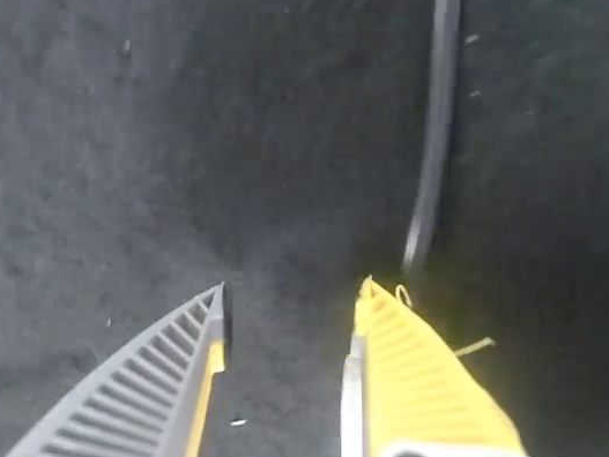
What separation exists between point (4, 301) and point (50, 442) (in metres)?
0.075

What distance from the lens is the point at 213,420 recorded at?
0.464 feet

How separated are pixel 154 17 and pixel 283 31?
3.0 cm

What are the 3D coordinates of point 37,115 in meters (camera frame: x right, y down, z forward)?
(-0.066, -0.028, 0.128)

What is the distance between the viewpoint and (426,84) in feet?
0.394

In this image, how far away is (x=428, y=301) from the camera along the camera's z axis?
0.428 feet

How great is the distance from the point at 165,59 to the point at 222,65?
1.4 centimetres

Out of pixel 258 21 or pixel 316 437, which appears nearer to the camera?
pixel 258 21

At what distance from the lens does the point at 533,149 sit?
0.121m

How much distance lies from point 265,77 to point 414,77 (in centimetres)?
3.4

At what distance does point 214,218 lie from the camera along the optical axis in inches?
5.11

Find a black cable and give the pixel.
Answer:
(428, 175)

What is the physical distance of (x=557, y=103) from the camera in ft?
0.391

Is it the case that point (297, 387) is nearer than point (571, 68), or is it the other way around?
point (571, 68)

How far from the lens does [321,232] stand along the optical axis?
129 millimetres

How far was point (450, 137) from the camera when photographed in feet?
0.401

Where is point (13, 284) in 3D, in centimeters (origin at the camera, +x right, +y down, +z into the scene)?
(-7.7, 1.5, 13.7)
